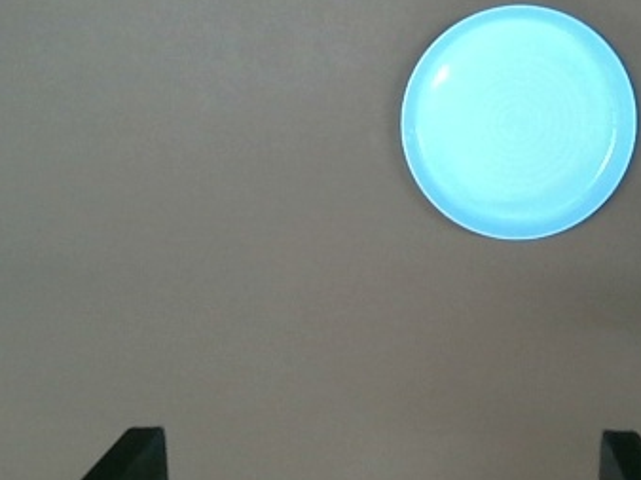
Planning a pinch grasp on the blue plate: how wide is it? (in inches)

7.3in

